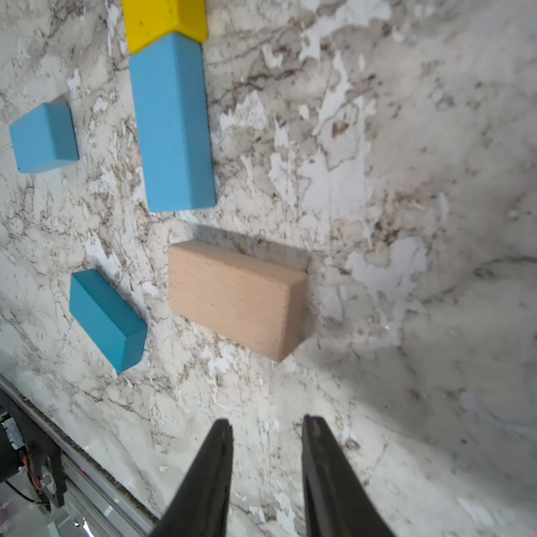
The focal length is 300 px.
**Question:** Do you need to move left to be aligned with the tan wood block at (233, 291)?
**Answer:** Yes

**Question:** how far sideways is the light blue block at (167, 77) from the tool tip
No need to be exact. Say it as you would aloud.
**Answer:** Four centimetres to the left

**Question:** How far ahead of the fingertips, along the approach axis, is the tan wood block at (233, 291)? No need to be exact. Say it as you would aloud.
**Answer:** Three centimetres

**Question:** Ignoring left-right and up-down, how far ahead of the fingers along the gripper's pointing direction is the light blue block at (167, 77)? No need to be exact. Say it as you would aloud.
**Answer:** Seven centimetres

